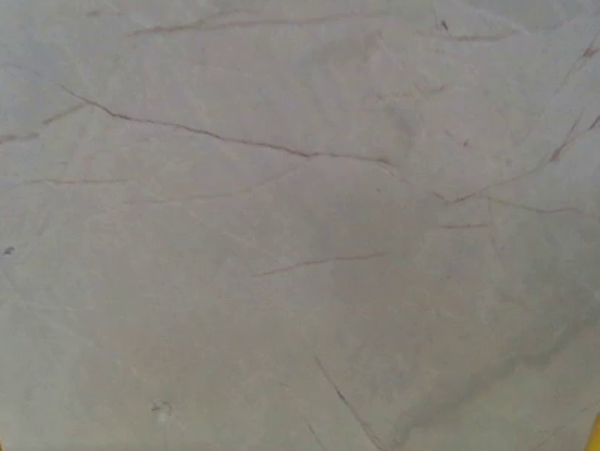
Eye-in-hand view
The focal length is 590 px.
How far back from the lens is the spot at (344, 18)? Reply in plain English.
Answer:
Roughly 10.6 centimetres.
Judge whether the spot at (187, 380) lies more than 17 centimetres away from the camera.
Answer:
no
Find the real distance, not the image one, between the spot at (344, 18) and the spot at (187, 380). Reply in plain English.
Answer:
About 7.3 centimetres, straight-line.
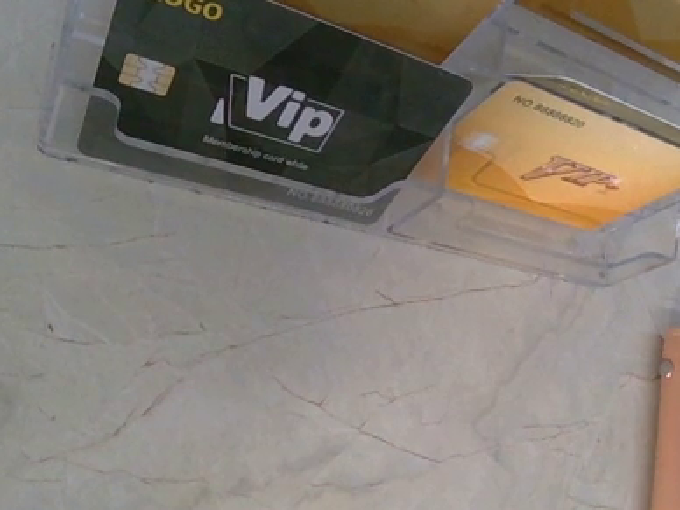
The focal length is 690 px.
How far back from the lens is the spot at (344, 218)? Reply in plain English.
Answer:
Roughly 20.7 centimetres.
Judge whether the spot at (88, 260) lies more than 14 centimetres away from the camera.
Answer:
yes
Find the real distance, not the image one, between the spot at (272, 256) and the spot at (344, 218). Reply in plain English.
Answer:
About 2.6 centimetres, straight-line.
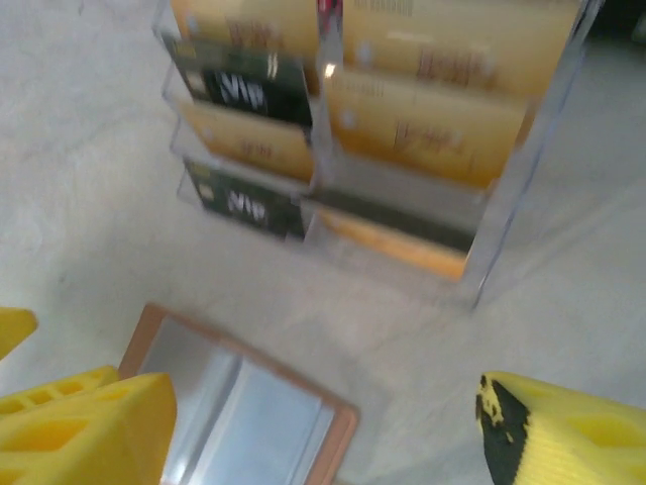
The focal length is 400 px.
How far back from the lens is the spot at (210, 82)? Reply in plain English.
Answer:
Roughly 21.8 centimetres.
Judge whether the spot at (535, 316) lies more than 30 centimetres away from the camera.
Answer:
no
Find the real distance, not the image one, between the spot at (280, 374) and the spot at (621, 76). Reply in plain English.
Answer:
About 26.7 centimetres, straight-line.
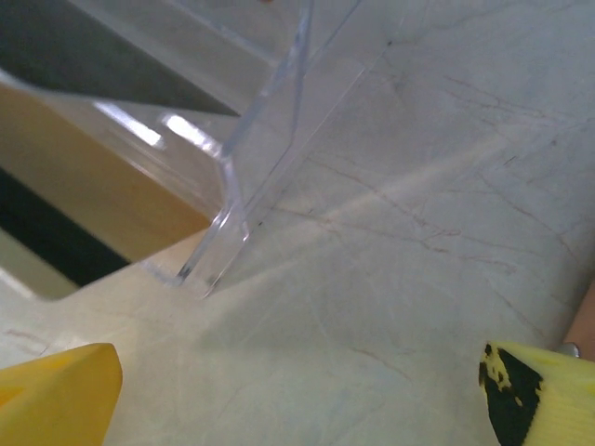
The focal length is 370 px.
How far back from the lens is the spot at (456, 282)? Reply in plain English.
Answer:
Roughly 10.2 centimetres.
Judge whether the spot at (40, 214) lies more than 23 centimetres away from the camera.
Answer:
no
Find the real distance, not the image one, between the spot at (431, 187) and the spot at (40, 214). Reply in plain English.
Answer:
About 11.6 centimetres, straight-line.
